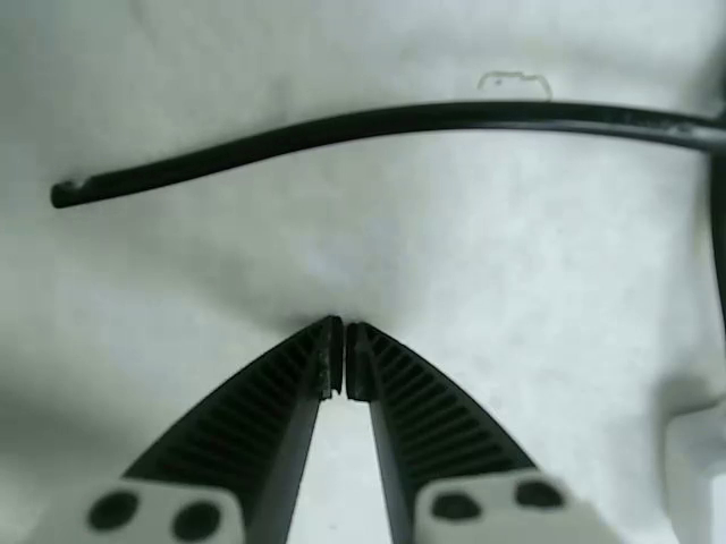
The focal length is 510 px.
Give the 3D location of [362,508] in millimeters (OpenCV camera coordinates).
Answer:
(2, 70, 149)

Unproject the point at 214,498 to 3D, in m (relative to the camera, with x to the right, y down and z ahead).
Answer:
(-0.019, 0.031, 0.069)

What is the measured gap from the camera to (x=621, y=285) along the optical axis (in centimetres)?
11.3

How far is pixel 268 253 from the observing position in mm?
113

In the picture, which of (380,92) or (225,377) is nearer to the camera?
(380,92)

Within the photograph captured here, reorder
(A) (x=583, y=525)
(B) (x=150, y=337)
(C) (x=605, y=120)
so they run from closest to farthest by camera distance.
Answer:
(A) (x=583, y=525) → (C) (x=605, y=120) → (B) (x=150, y=337)

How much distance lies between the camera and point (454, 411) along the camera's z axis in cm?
9.3

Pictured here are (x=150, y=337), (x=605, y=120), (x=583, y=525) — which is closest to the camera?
(x=583, y=525)

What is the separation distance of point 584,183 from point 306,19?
6.1 centimetres

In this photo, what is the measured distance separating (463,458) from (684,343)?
0.069 meters

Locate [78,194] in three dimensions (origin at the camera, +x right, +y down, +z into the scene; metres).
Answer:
(-0.058, -0.015, 0.107)

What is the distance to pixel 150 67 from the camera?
9.7 centimetres

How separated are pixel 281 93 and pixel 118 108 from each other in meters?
0.032

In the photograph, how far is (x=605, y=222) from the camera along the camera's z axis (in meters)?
0.106

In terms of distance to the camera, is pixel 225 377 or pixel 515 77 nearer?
pixel 515 77

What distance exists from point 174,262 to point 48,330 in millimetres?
40

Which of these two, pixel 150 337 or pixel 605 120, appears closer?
pixel 605 120

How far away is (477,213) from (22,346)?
0.115 m

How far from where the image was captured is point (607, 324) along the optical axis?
0.117m

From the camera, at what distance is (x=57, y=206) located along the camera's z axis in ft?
0.359

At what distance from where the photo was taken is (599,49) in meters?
0.091

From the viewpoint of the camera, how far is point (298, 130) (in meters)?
0.099
